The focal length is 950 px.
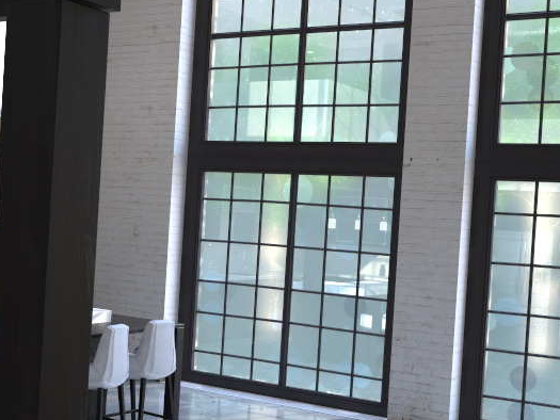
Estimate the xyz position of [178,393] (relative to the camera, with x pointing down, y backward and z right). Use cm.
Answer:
(147, -748, -81)

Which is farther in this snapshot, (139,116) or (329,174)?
(139,116)

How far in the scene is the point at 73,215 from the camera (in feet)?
6.52

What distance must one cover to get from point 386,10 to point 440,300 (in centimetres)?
274

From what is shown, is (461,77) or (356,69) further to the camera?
(356,69)

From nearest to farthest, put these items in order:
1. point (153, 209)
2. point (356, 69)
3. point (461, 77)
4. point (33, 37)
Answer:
point (33, 37) < point (461, 77) < point (356, 69) < point (153, 209)

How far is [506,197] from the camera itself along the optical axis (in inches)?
329

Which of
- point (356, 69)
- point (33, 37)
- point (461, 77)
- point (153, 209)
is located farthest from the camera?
point (153, 209)

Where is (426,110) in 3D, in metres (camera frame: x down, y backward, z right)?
(-0.86, -8.39, 1.26)

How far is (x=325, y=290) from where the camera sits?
360 inches

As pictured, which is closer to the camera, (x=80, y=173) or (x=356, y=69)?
(x=80, y=173)

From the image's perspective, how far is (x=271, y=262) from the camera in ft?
30.9

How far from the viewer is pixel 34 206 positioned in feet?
6.38

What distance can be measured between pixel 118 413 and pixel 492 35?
177 inches

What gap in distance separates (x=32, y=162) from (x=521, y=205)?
6.84 metres

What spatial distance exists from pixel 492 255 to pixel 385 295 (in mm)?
1048

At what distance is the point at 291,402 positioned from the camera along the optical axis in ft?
30.0

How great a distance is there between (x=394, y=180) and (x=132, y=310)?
10.1ft

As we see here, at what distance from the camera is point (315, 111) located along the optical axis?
9.26 m

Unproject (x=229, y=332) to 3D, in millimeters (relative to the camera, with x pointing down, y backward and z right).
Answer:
(1247, -9633, -514)

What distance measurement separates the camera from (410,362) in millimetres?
8375

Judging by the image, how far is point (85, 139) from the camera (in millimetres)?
2013

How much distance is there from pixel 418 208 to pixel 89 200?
655cm
